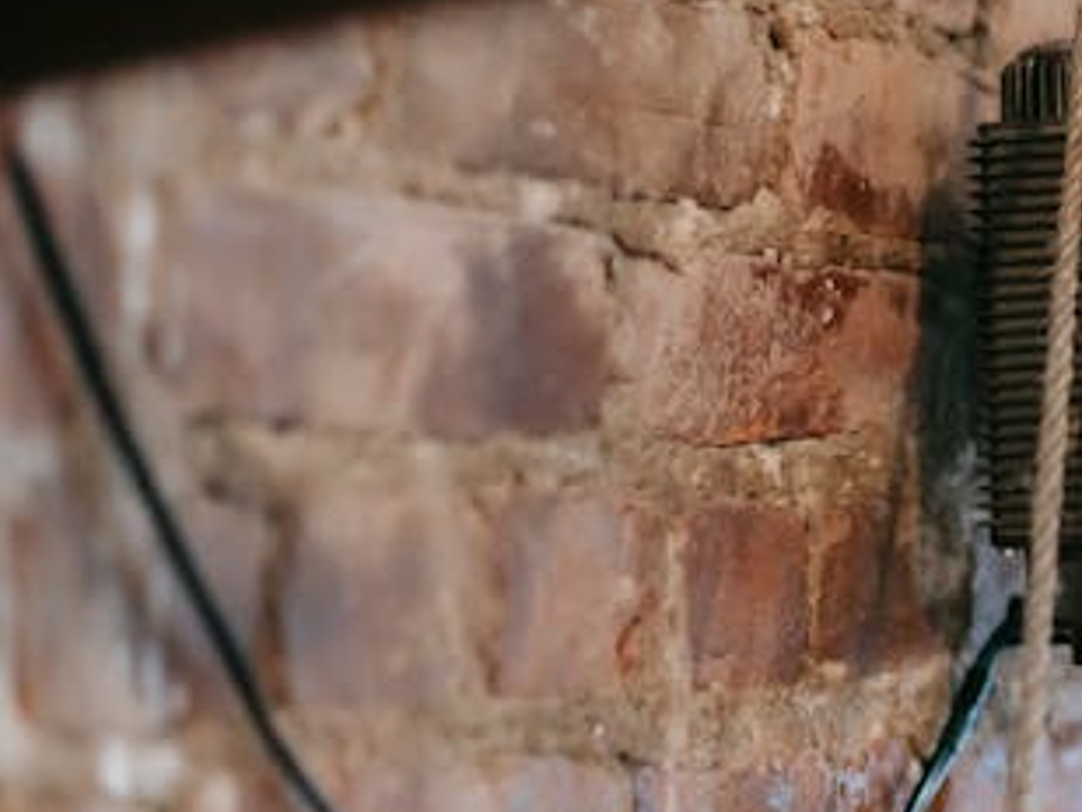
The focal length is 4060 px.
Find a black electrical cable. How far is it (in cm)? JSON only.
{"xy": [222, 628], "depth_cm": 147.9}
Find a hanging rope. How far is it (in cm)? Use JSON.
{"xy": [1059, 351], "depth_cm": 162.3}
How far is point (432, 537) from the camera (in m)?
1.586
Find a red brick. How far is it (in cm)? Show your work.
Position in the image: (379, 316)
Edges: (162, 288), (600, 341)
Size in pixels = √((600 − 162)² + (341 − 288)²) = 441 px
True size ≈ 16.9 cm
Depth = focal length × true size ÷ size in pixels = 4060 × 16.9 ÷ 441 = 155.6 cm
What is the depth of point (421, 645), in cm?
158.4
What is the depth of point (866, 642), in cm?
181.7
